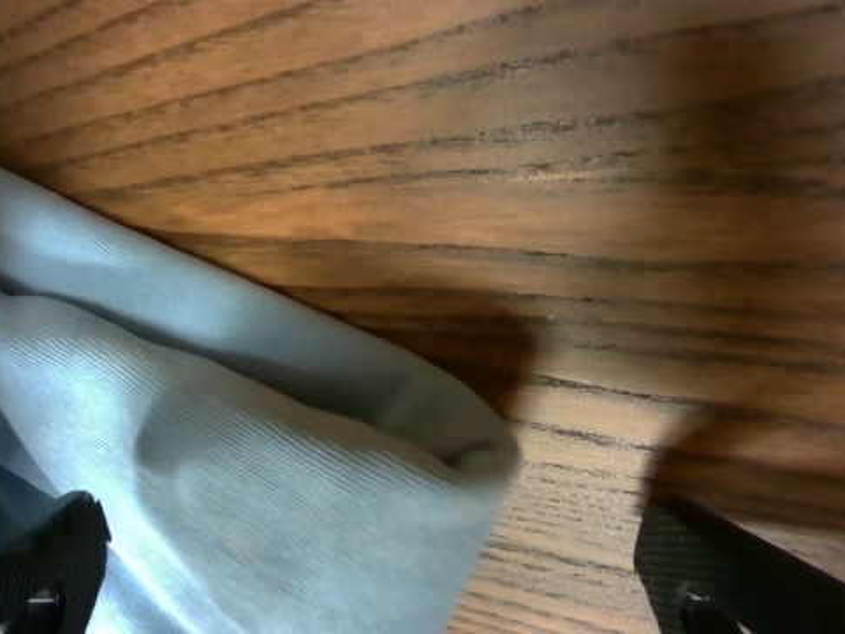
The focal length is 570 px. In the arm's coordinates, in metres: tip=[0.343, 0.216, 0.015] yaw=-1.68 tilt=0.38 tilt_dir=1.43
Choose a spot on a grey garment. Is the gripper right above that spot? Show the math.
Grey garment: pixel (293, 460)
Where the gripper would land: (370, 524)
Error right in the image ≈ -0.014 m
Error up in the image ≈ 0.009 m
Image right, in the arm's axes = (cos(yaw), sin(yaw)) = (cos(-1.68), sin(-1.68)) = (-0.109, -0.994)
Image up, in the arm's axes = (-sin(yaw), cos(yaw)) = (0.994, -0.109)
Move = error right × image right + error up × image up = -0.014 × (-0.109, -0.994) + 0.009 × (0.994, -0.109) = (0.010, 0.013) m
Goal = tip + move = (0.343, 0.216) + (0.010, 0.013) = (0.353, 0.229) m
Length of the move = √(0.010² + 0.013²) = 0.016 m
Lined up (within 0.02 m)? 0.016 < 0.02, so yes
